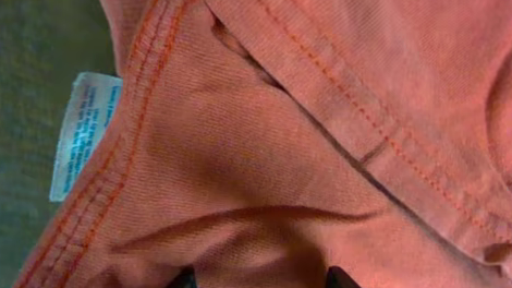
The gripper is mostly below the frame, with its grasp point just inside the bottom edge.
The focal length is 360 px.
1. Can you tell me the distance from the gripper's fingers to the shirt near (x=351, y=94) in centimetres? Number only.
6
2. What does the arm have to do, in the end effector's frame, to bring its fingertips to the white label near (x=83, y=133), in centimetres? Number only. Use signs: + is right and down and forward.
(-5, -4, 1)
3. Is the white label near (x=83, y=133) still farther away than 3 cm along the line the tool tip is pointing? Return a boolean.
False
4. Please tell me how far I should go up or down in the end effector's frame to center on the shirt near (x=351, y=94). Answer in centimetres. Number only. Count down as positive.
-5
